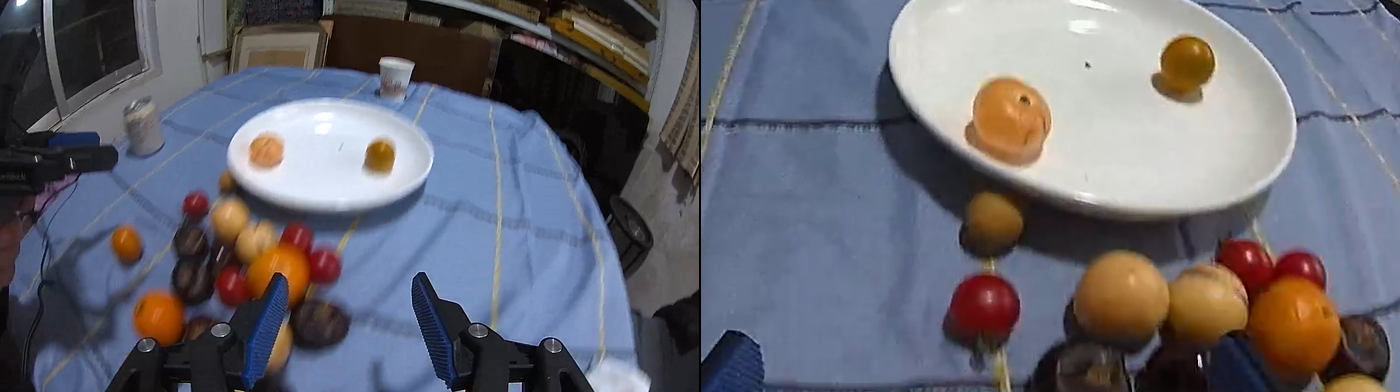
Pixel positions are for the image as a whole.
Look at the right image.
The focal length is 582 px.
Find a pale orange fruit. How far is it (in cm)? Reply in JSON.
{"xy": [1012, 118], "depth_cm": 29.3}
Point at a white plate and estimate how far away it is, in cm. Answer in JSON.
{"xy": [1239, 164], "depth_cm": 32.1}
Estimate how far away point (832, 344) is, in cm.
23.5
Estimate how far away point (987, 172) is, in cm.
26.7
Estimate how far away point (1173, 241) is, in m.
0.292
